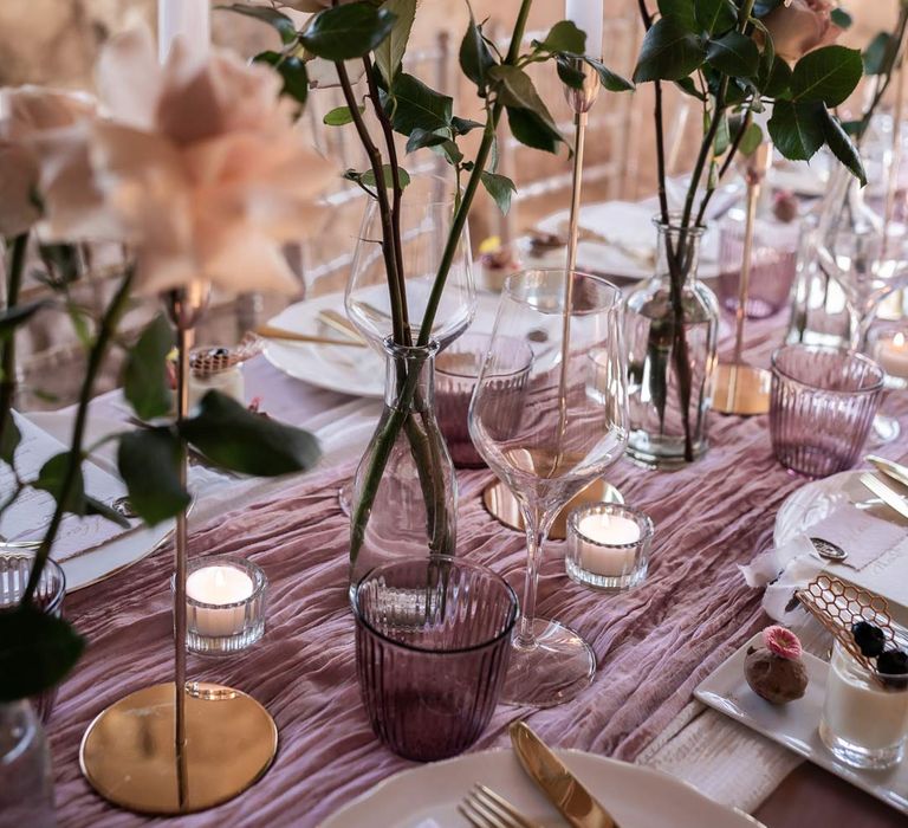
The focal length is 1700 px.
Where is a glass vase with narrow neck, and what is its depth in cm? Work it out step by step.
Position in the image: (672, 355)
Opposite edges: (665, 469), (676, 225)
Span in the image = √((676 − 665)² + (469 − 225)²) = 244 px
Actual span ≈ 16.5 cm
Depth = focal length × actual span / span in the image = 1700 × 16.5 / 244 = 115.0 cm
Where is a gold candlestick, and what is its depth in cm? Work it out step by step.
Position in the image: (179, 713)
Opposite edges: (174, 813), (198, 283)
Span in the image = √((198 − 174)² + (813 − 283)²) = 531 px
Actual span ≈ 26.1 cm
Depth = focal length × actual span / span in the image = 1700 × 26.1 / 531 = 83.6 cm
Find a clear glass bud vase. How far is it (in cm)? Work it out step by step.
Position in the image: (404, 472)
Opposite edges: (395, 560), (416, 347)
Span in the image = √((416 − 395)² + (560 − 347)²) = 214 px
Actual span ≈ 11.8 cm
Depth = focal length × actual span / span in the image = 1700 × 11.8 / 214 = 93.7 cm
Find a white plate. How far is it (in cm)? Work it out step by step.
Position in the image: (510, 782)
Opposite edges: (329, 817), (758, 825)
Span in the image = √((758 − 329)² + (825 − 817)²) = 429 px
Actual span ≈ 20.3 cm
Depth = focal length × actual span / span in the image = 1700 × 20.3 / 429 = 80.4 cm
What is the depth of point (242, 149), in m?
0.628
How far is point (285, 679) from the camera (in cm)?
90.3
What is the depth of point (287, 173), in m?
0.634
